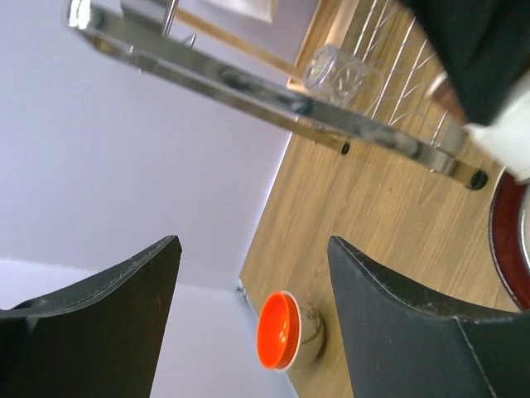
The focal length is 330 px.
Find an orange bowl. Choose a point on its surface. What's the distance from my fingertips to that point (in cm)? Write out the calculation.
Where the fingertips would meet: pixel (253, 244), depth ≈ 14.9 cm
Orange bowl: pixel (278, 325), depth ≈ 53.6 cm
Ahead = object depth − fingertip depth = 53.6 − 14.9 = 38.7 cm
Right of the fingertips ≈ 2.5 cm
Down from the fingertips ≈ 18.4 cm
Straight-line distance = √(ahead² + right² + down²) = √(38.7² + 2.5² + 18.4²) = 42.9 cm
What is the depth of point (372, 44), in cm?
58.2
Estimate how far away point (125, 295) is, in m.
0.09
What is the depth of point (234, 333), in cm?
71.5
